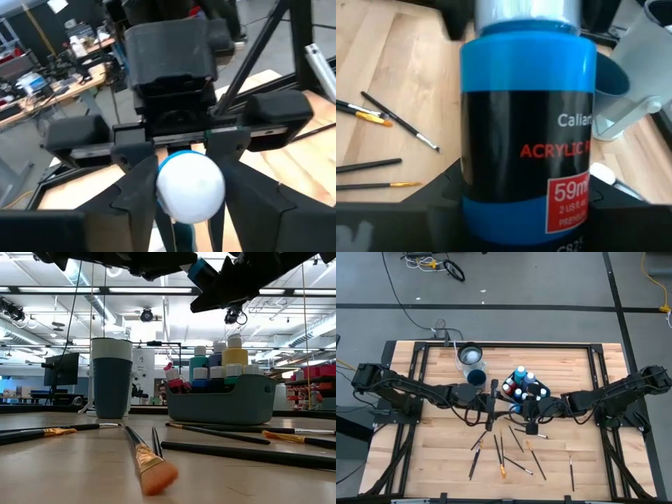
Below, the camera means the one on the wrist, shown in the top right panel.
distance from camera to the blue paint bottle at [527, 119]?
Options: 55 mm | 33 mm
55 mm
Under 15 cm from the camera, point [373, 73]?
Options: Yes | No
No
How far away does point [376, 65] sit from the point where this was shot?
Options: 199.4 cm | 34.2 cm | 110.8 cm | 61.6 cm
34.2 cm
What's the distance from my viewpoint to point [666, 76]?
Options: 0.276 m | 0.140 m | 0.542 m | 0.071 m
0.276 m
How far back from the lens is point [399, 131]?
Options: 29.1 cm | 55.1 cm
29.1 cm
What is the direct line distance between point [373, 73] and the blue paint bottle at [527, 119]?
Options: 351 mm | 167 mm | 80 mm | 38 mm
351 mm
